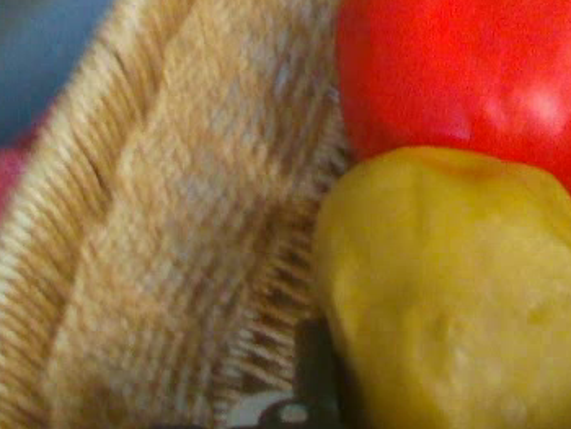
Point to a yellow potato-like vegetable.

(478, 323)

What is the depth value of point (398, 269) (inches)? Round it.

6 inches

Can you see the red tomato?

yes

